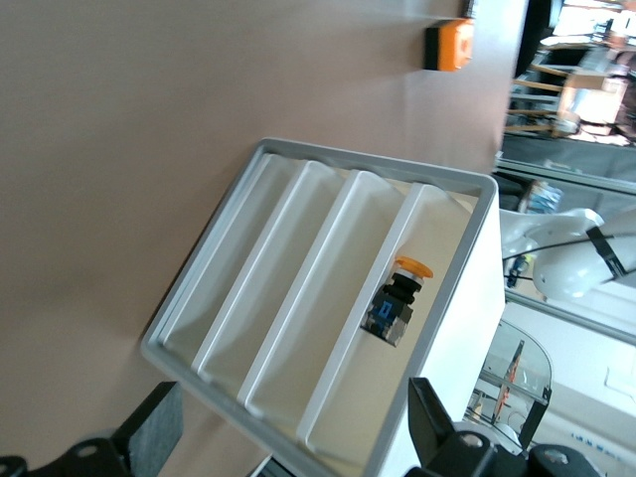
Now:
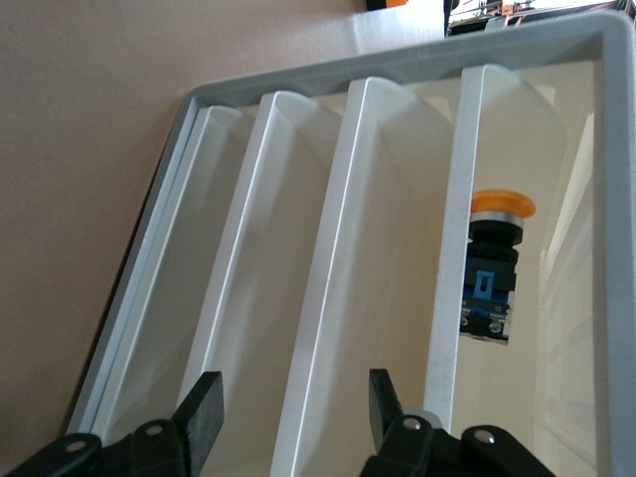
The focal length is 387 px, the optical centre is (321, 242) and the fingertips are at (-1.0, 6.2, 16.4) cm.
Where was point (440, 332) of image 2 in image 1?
[347, 326]
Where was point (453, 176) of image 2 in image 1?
[385, 246]
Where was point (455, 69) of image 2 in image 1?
[411, 180]
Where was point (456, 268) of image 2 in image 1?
[366, 297]
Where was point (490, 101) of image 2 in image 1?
[429, 203]
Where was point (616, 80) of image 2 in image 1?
[477, 220]
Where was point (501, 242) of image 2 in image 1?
[404, 289]
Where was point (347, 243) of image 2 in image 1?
[331, 255]
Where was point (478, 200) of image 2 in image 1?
[400, 262]
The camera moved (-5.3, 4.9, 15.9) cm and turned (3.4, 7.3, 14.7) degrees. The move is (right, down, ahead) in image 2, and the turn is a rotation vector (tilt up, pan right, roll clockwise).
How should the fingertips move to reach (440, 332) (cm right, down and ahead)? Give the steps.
Same point in image 1: (347, 326)
Lens distortion: small
Without the rotation = (347, 326) rotated by (-3.4, -7.3, -14.7) degrees = (322, 347)
Parallax in x = 322 - 440 = -118 px
Pixels from centre = 322 - 321 = 1 px
Depth = (focal length * move right - pixels from centre * move ahead) / parallax = (387 * (-5.3) - 1 * 15.9) / (-118) = (-2051.1 - 15.9) / (-118) = -2067 / (-118) = 17.5 cm
Right of the camera = (x - centre x) * depth / focal length = (440 - 321) * 17.5 / 387 = 5.4 cm
Down from the camera = (y - centre y) * depth / focal length = (332 - 242) * 17.5 / 387 = 4.1 cm
From the fingertips = (right, down, depth) - fingertips = (5.4, 4.1, 17.5) - (-1.0, 6.2, 16.4) = (6.4, -2.1, 1.1) cm
Is that point where the fingertips would close? no
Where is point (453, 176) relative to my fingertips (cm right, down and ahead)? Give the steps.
Same point in image 1: (385, 246)
Lens distortion: small
Without the rotation = (385, 246) rotated by (-3.4, -7.3, -14.7) degrees = (338, 259)
Parallax in x = 338 - 453 = -115 px
Pixels from centre = 338 - 321 = 17 px
Depth = (focal length * move right - pixels from centre * move ahead) / parallax = (387 * (-5.3) - 17 * 15.9) / (-115) = (-2051.1 - 270.3) / (-115) = -2321.4 / (-115) = 20.2 cm
Right of the camera = (x - centre x) * depth / focal length = (453 - 321) * 20.2 / 387 = 6.9 cm
Down from the camera = (y - centre y) * depth / focal length = (176 - 242) * 20.2 / 387 = -3.4 cm
From the fingertips = (right, down, depth) - fingertips = (6.9, -3.4, 20.2) - (-1.0, 6.2, 16.4) = (7.9, -9.6, 3.8) cm
Is that point where the fingertips would close? no
